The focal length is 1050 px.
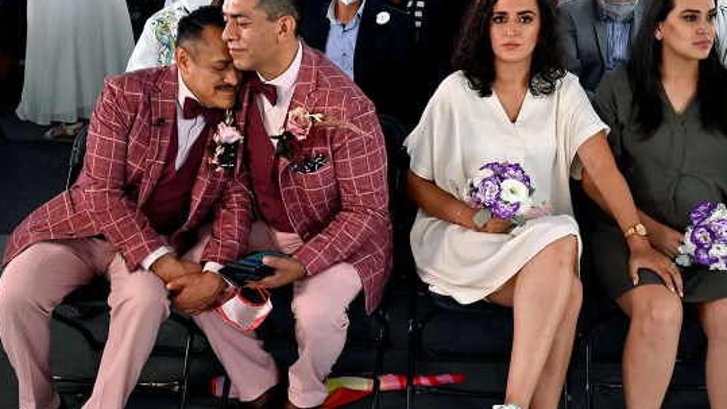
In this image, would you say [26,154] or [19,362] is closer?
[19,362]

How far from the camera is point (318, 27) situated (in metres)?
5.28

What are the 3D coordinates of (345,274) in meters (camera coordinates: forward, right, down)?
(3.68, -0.06, 0.25)

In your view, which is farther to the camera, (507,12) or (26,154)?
(26,154)

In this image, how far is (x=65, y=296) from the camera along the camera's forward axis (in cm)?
366

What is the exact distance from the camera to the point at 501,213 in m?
3.59

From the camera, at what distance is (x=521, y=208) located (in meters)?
3.58

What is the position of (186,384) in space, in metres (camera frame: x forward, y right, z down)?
(3.76, -0.63, 0.64)

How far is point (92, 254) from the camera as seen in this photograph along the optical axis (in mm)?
3748

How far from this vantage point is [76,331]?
4.49m

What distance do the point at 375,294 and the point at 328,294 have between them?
22 cm

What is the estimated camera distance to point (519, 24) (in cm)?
388

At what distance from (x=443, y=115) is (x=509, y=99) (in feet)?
0.85

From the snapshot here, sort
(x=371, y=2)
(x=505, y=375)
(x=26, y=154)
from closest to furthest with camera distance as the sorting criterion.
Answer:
(x=505, y=375), (x=371, y=2), (x=26, y=154)

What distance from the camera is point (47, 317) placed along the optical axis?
361 centimetres

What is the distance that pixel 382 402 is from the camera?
13.3 ft

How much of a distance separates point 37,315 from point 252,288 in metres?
0.73

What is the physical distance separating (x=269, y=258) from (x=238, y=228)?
26 cm

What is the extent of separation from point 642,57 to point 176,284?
1.91 m

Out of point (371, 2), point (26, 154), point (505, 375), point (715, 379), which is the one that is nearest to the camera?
point (715, 379)

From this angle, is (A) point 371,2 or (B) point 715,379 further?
(A) point 371,2

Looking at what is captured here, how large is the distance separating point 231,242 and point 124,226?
0.38m

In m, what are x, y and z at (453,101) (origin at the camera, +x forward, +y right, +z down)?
(3.93, 0.34, -0.38)
